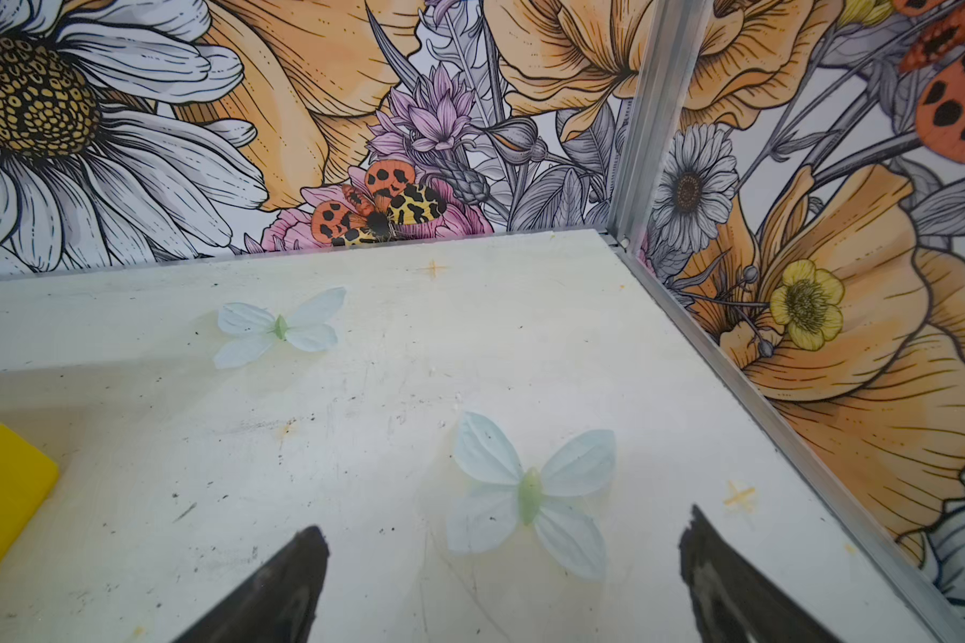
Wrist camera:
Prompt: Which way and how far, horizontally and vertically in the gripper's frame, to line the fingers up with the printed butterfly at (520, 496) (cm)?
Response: In the tool frame, pointing the fingers straight at the printed butterfly at (520, 496) calls for a shift of 1.1 centimetres to the right and 8.2 centimetres down.

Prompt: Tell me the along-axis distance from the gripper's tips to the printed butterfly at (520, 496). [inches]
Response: The forward distance from the fingertips along the tool axis to the printed butterfly at (520, 496) is 3.3 inches.

